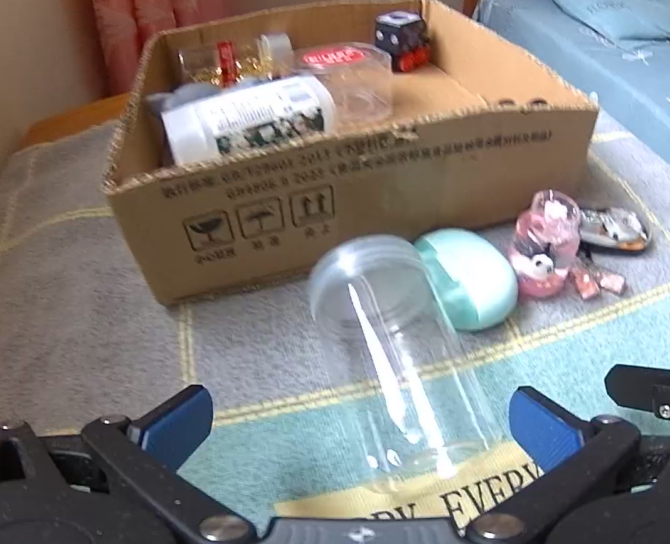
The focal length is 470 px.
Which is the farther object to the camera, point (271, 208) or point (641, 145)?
point (641, 145)

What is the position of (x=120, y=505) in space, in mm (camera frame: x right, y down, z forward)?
(-34, 36, 62)

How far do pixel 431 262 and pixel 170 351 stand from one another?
5.23 inches

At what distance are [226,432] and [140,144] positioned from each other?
0.162 metres

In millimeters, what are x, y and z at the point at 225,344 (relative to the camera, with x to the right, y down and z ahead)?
(-52, 34, 218)

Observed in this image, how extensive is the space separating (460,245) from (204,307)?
0.433 feet

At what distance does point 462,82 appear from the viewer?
36.1cm

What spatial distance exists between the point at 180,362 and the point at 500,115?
0.191m

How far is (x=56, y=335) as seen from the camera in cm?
22.0

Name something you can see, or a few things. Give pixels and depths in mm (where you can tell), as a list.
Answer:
- white bottle (248, 119): 211 mm
- mint case (464, 279): 210 mm
- clear plastic jar (398, 342)
- cardboard box (367, 210): 223 mm

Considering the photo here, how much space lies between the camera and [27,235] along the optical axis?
0.276m

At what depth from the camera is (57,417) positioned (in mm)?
189

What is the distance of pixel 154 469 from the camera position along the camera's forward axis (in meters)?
0.079

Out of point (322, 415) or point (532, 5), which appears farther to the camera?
point (532, 5)

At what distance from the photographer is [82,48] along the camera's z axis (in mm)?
588

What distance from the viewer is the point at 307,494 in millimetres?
168

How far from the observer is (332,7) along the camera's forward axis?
14.59 inches

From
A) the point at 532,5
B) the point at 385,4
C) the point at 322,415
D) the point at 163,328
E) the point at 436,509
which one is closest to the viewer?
the point at 436,509
